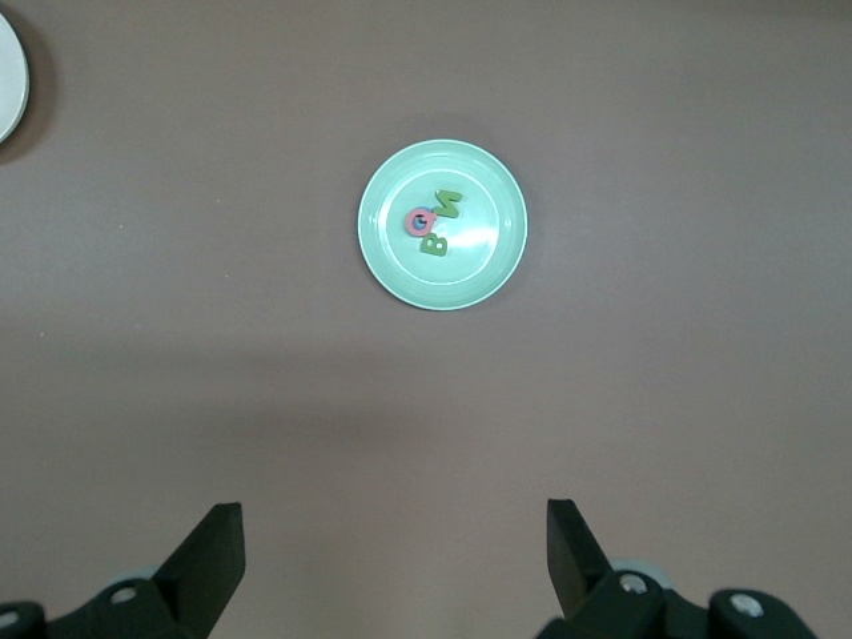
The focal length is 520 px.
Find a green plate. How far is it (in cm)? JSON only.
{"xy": [442, 216], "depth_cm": 61.8}
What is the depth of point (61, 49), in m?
0.61
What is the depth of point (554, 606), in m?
0.66
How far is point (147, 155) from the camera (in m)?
0.62
